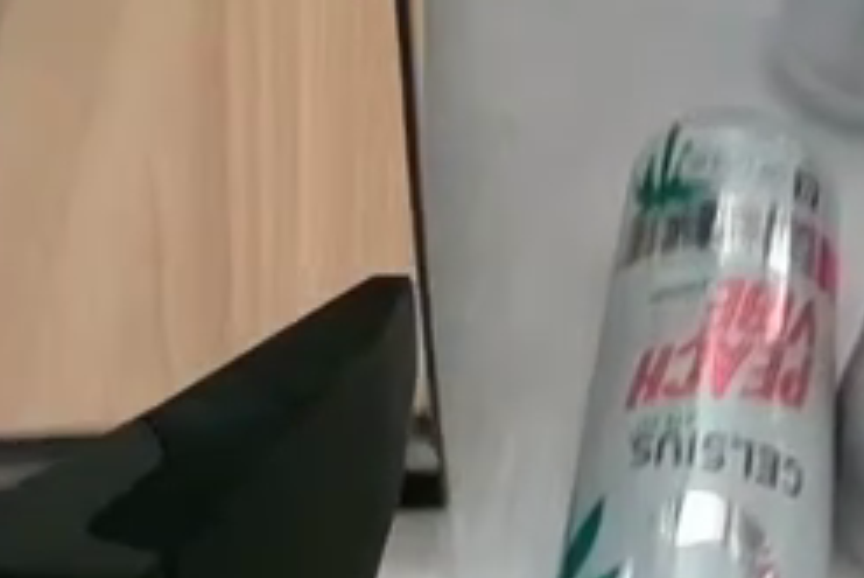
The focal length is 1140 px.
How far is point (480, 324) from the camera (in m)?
0.31
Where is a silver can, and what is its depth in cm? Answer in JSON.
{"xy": [697, 544], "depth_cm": 21.2}
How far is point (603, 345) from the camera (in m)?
0.26
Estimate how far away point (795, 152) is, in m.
0.28
